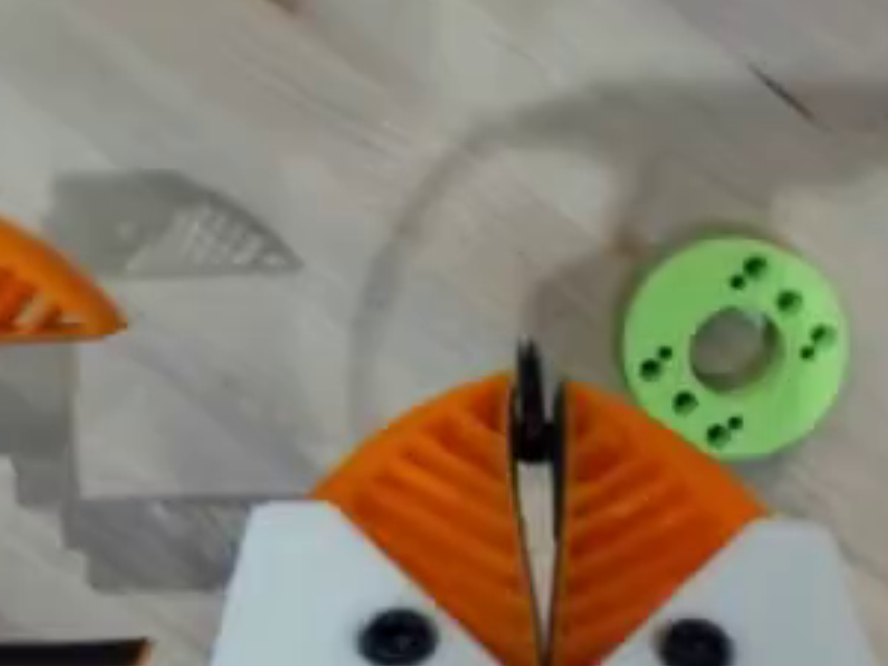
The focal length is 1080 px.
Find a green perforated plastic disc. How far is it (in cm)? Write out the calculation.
Location: (732, 279)
Edge pixels: (642, 281), (829, 406)
Apparent size = √((829 - 642)² + (406 - 281)²) = 225 px
Actual size ≈ 9.0 cm
Depth = focal length × actual size / apparent size = 1080 × 9.0 / 225 = 43.2 cm
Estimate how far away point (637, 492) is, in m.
0.17
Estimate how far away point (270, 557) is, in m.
0.15
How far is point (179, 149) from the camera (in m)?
0.44
